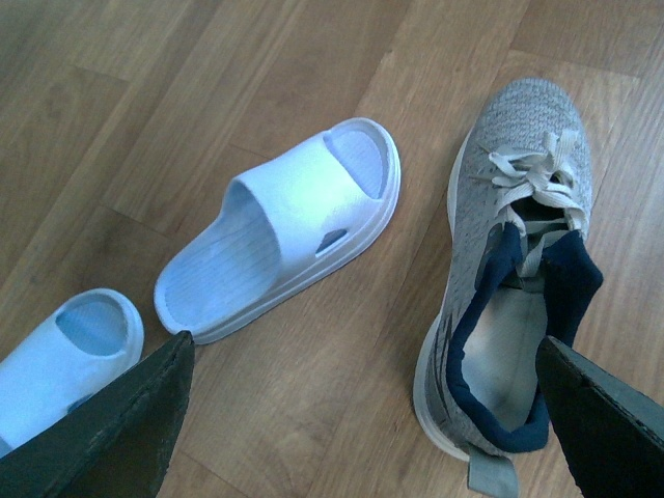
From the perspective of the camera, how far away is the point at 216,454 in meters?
0.312

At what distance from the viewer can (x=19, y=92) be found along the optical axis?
0.496 metres

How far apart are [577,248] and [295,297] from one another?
0.676 ft

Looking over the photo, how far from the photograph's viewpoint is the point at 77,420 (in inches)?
2.67

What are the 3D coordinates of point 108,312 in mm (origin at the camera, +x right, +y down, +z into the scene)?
(-193, 51, 354)

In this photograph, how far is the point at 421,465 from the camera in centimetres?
28.1

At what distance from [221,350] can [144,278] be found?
0.106 meters

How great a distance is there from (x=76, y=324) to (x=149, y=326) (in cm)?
6.3

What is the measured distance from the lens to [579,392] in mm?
83

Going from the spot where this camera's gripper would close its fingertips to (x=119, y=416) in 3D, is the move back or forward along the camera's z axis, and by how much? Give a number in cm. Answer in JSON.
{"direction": "back", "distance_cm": 3.1}

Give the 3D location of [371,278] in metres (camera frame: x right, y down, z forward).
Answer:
(0.031, 0.019, 0.328)

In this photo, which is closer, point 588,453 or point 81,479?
point 81,479

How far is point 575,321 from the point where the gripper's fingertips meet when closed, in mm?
152

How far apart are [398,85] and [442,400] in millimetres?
281

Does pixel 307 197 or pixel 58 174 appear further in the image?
pixel 58 174

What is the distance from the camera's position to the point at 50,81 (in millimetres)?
490

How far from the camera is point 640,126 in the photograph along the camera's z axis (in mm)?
317

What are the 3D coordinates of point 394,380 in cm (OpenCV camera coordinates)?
(4.6, 9.2, 30.1)

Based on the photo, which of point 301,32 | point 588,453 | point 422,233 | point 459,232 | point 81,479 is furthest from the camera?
point 301,32

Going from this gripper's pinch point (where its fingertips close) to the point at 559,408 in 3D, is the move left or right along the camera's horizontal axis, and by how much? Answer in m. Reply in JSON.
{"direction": "right", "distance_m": 0.042}

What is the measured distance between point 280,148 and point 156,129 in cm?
14.6

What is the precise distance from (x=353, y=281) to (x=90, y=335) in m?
0.229

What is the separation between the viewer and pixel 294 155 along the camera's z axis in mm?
323

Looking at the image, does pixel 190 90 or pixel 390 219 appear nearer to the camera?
pixel 390 219

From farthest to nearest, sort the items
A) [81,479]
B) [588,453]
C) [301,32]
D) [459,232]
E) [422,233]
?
1. [301,32]
2. [422,233]
3. [459,232]
4. [588,453]
5. [81,479]

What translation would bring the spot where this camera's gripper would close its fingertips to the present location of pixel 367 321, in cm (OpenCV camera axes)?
(1.9, 2.9, 21.8)

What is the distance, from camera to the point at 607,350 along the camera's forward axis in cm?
27.5
